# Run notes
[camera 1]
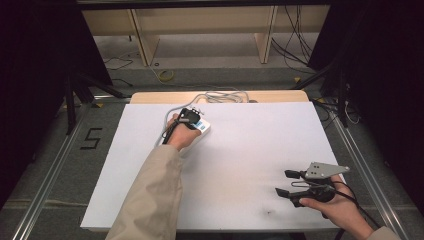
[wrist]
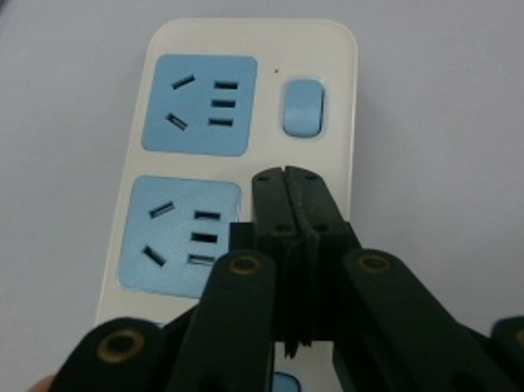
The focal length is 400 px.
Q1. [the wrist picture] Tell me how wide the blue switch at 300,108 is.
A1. 0.4 inches

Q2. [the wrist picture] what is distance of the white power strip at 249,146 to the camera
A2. 4.7 inches from the camera.

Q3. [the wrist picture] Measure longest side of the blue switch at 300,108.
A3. 0.7 inches.

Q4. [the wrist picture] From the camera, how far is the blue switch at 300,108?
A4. Close to 4.7 inches.

